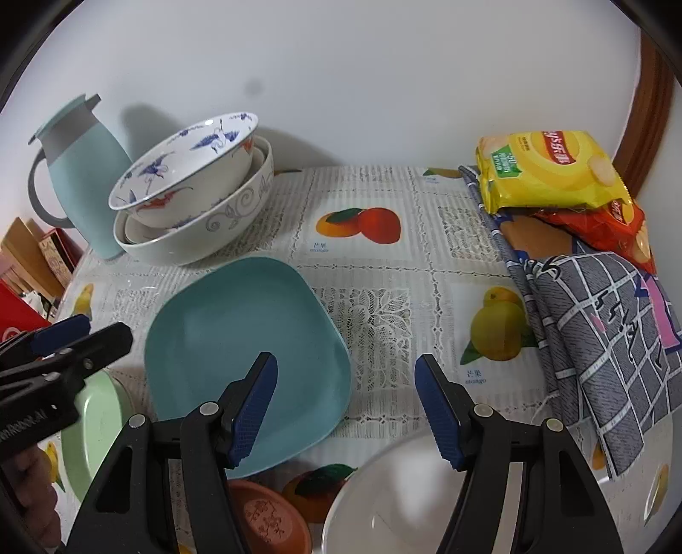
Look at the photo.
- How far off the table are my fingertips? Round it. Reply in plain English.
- To bring its tips level with the table, the hand must descend 5 cm.
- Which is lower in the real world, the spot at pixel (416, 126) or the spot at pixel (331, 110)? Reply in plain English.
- The one that's lower is the spot at pixel (416, 126).
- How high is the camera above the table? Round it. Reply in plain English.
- The lens's height over the table is 18 cm.
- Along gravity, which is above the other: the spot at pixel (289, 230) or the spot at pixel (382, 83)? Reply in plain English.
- The one that's higher is the spot at pixel (382, 83).
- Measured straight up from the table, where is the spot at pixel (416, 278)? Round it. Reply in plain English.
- Measured up from the table, the spot at pixel (416, 278) is at 0 cm.
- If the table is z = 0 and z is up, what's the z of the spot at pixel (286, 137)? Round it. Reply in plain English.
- Relative to the table, the height of the spot at pixel (286, 137) is 4 cm.
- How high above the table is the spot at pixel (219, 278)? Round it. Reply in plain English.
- Relative to the table, the height of the spot at pixel (219, 278) is 3 cm.
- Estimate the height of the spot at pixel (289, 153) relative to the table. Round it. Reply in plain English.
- The spot at pixel (289, 153) is 2 cm above the table.
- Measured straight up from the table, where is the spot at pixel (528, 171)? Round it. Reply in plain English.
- Relative to the table, the height of the spot at pixel (528, 171) is 7 cm.
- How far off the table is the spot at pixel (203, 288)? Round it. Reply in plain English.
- Relative to the table, the height of the spot at pixel (203, 288) is 3 cm.
